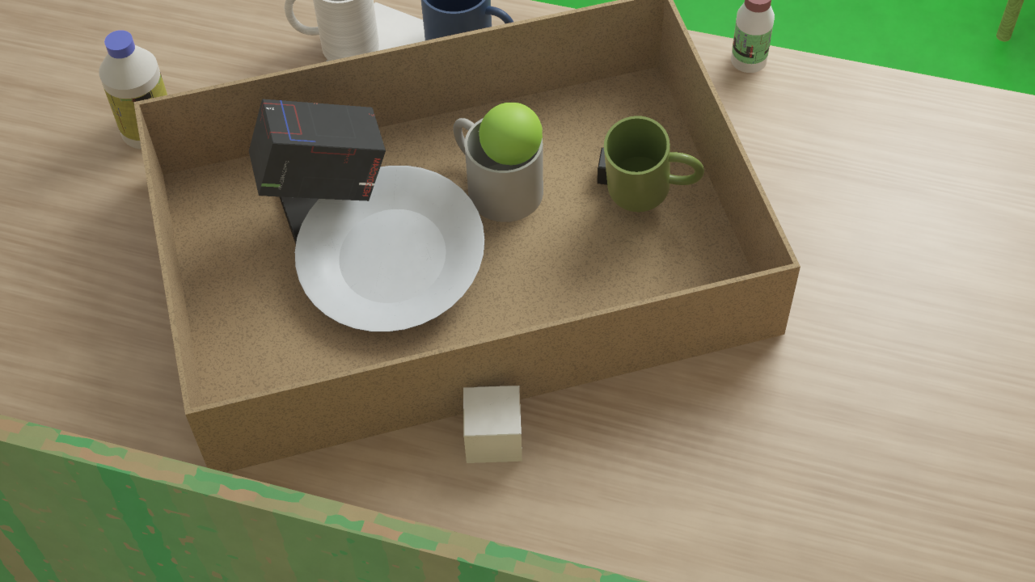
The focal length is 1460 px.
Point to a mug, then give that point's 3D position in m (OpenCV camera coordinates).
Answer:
(642, 153), at (0.137, -0.150, 1.601)

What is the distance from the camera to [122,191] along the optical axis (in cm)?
164.8

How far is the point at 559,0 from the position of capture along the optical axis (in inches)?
115.82

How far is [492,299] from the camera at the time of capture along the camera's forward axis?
1548 millimetres

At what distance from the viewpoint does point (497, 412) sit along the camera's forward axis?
140.9 cm

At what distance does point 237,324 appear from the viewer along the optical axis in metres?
1.537

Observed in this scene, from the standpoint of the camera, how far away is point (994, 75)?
9.187 ft

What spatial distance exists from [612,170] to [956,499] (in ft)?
1.551

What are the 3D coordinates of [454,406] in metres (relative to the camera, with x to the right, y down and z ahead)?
(-0.063, 0.115, 1.457)

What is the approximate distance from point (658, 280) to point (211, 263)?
0.482 metres

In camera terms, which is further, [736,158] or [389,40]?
[389,40]

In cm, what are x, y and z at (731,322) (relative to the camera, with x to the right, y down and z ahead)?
(21.5, 3.1, 147.0)

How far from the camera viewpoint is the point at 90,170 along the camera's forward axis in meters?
1.666

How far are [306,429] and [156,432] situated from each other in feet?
0.545

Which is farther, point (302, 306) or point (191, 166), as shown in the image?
point (191, 166)

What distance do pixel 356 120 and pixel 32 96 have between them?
17.84 inches

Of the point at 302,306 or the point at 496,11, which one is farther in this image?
the point at 496,11

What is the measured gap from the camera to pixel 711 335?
1.480 meters

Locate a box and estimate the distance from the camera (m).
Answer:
(315, 150), 1.492 m
